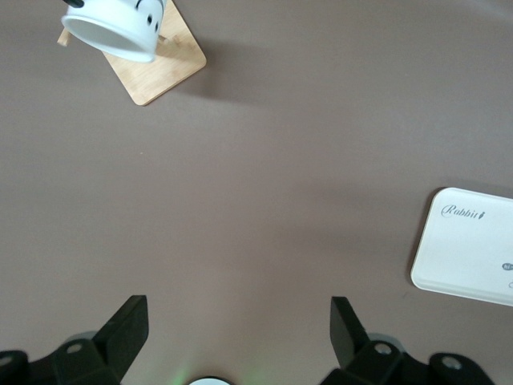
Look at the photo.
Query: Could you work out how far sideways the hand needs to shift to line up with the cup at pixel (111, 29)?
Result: left 138 mm
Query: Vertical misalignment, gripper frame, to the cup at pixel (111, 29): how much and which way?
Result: up 216 mm
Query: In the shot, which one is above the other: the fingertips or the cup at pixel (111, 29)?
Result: the cup at pixel (111, 29)
